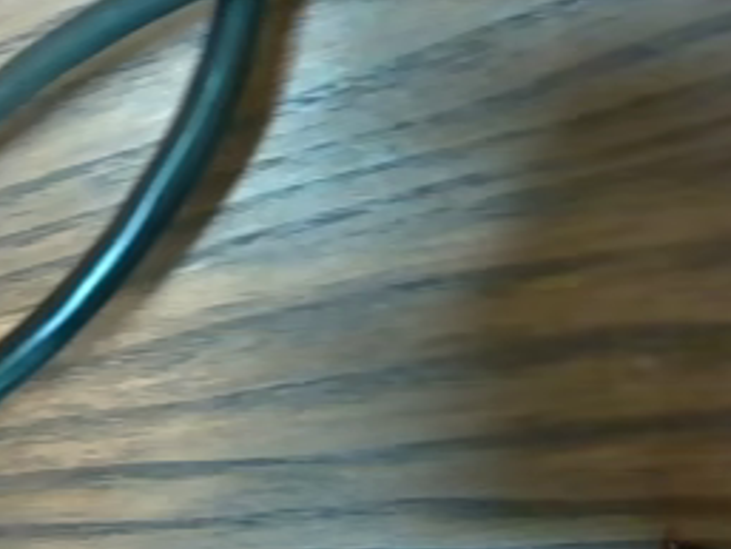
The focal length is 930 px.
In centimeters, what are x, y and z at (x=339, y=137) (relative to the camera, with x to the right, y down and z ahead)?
(-0.3, -1.4, 9.8)

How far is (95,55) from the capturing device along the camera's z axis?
9.8 centimetres

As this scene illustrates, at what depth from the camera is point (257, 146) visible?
9.9cm

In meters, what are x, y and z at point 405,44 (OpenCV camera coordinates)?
(0.004, -0.023, 0.095)

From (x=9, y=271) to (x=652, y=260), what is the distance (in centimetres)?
7.1

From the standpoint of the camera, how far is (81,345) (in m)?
0.106

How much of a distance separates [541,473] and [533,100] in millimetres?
39

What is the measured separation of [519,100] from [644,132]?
1.2cm

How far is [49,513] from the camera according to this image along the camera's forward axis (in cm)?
11.2

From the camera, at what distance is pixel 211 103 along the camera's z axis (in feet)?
0.313

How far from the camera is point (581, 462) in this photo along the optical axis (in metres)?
0.102

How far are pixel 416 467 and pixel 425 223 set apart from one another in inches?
1.08

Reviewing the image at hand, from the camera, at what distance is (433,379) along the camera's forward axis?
0.335 feet

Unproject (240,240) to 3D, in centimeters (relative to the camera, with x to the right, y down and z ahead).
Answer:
(-1.4, -0.4, 10.1)

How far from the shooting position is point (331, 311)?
10.2 cm

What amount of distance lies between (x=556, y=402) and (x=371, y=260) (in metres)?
0.024

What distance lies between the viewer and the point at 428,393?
0.337ft

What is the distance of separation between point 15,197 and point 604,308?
66 mm
